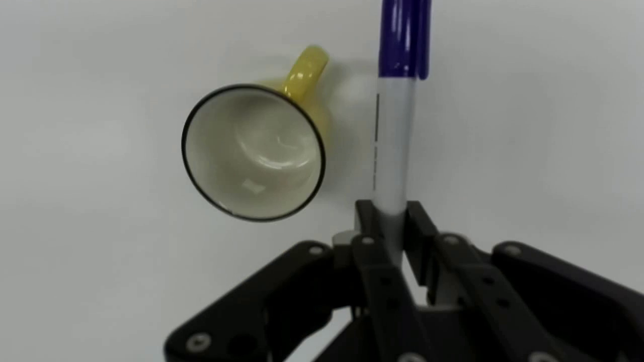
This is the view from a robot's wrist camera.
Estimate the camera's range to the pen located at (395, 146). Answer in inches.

5.9 in

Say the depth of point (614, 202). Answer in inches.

12.2 in

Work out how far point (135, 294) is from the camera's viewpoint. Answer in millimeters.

420 mm

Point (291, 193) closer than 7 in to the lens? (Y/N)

N

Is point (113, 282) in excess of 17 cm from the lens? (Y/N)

Y

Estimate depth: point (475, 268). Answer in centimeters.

10.4 cm

